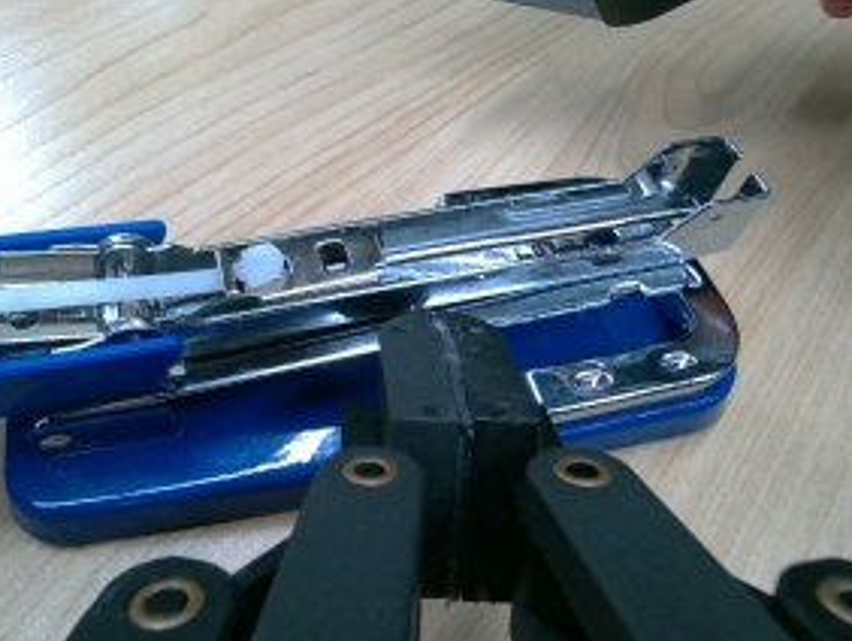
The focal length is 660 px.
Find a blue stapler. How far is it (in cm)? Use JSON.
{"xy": [170, 361], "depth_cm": 9.3}
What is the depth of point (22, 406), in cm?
9.3
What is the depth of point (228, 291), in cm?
9.8
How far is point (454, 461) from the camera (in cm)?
7.0
